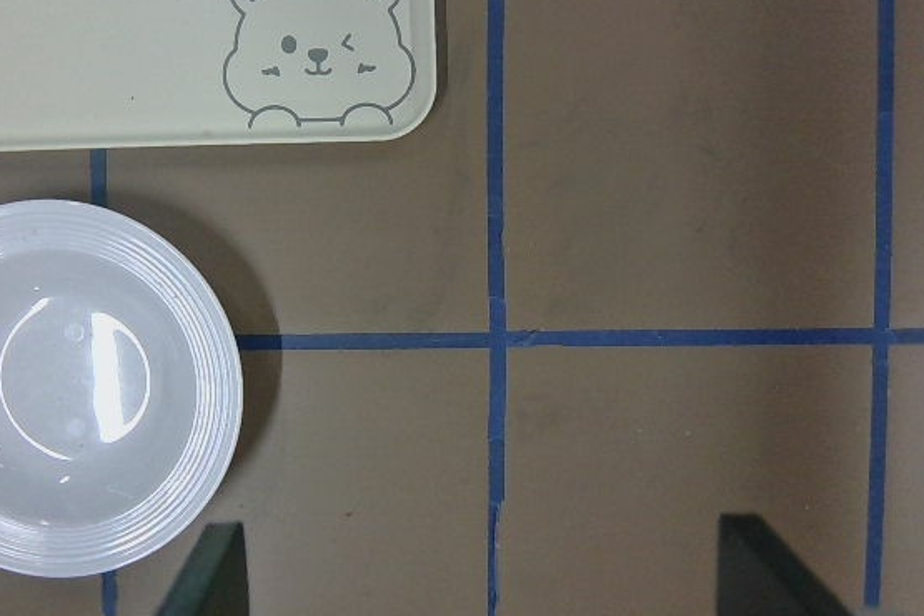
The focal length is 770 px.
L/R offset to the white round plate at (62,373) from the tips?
23.5 cm to the left.
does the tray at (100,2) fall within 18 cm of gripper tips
No.
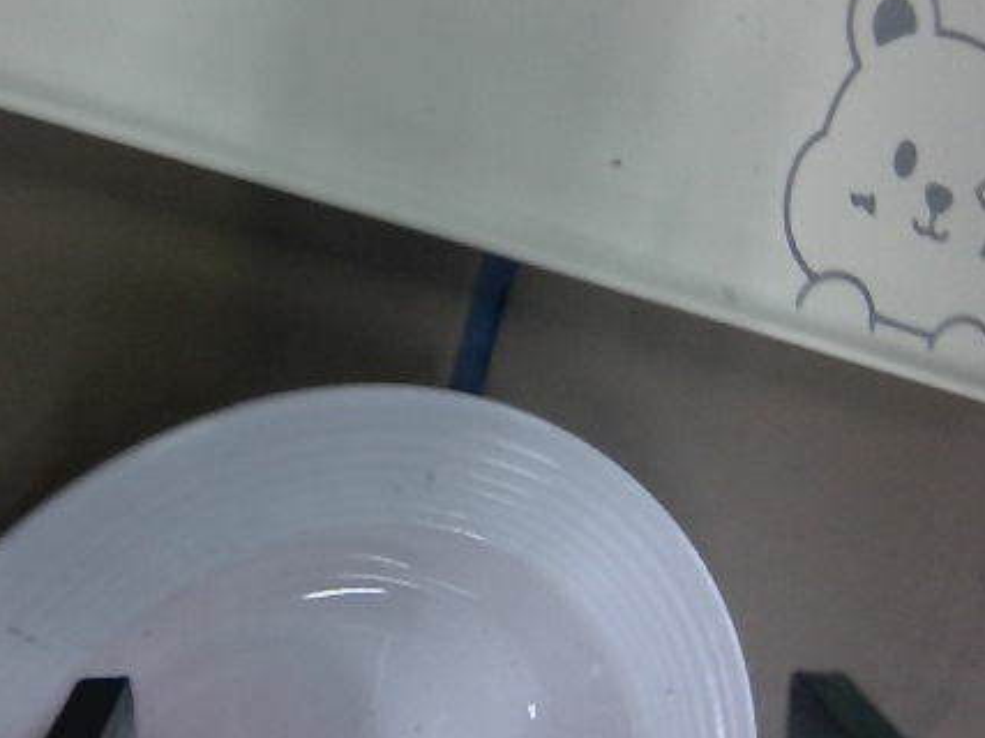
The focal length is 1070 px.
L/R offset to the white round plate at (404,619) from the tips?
0.4 cm to the left.
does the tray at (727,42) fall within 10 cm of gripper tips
No.
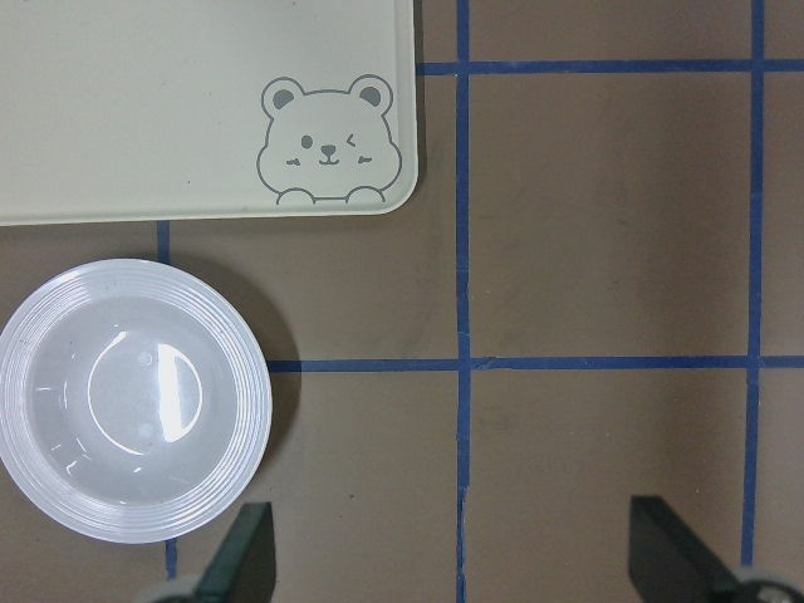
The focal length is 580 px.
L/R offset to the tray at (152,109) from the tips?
21.6 cm to the left.
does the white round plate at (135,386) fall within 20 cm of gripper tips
No.
